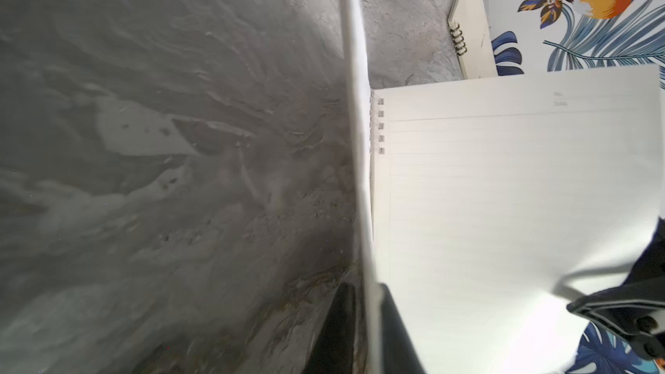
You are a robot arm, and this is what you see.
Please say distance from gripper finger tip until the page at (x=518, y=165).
Estimated at 11.6 cm.
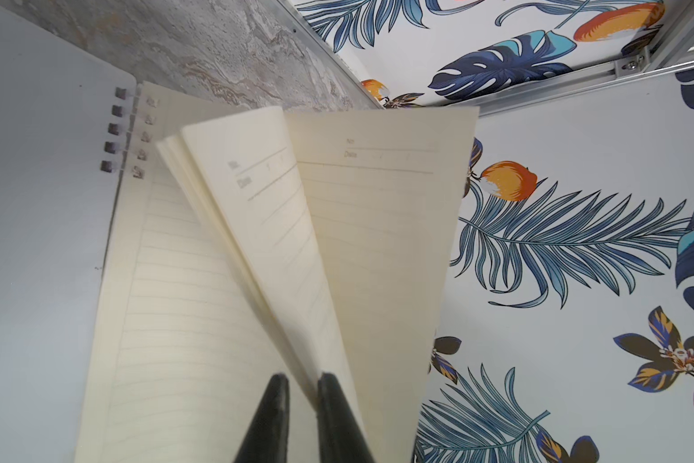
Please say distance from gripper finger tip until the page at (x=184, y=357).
Estimated at 11.7 cm.
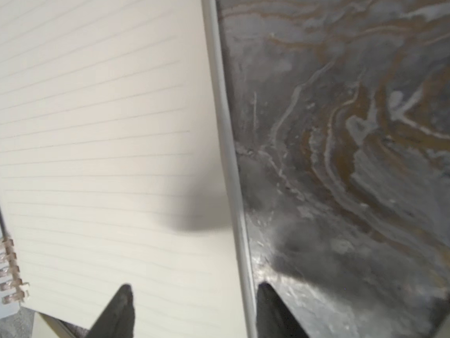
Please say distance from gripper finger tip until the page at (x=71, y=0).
Estimated at 13.1 cm.
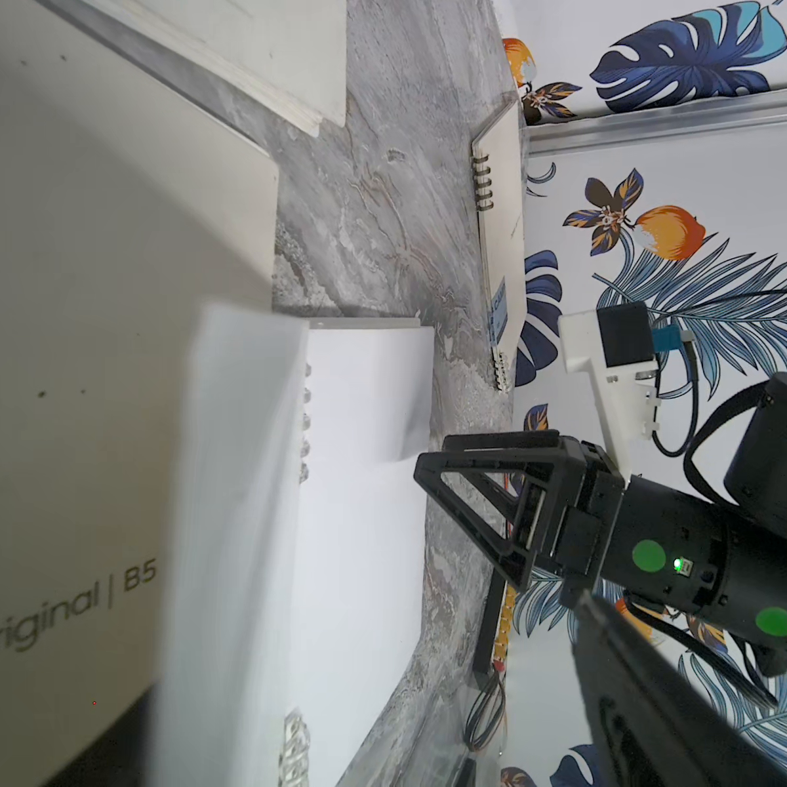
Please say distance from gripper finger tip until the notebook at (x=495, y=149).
Estimated at 41.7 cm.
